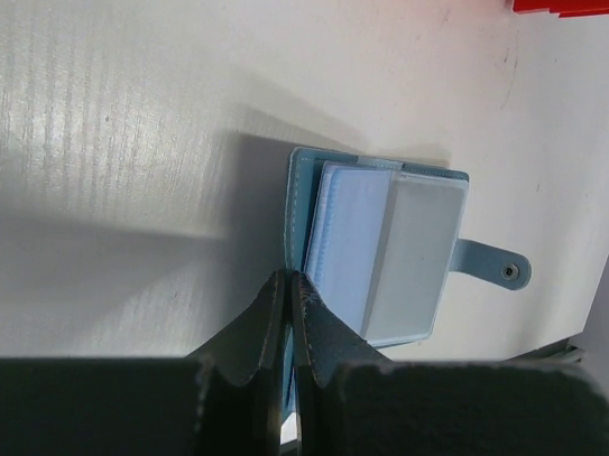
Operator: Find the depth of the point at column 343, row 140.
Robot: roughly 0.191 metres
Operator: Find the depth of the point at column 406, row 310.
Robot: roughly 0.216 metres
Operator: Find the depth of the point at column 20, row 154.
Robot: roughly 0.108 metres
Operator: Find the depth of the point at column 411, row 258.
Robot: roughly 0.205 metres
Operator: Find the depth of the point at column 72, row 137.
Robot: roughly 0.116 metres
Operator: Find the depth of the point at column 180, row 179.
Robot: roughly 0.141 metres
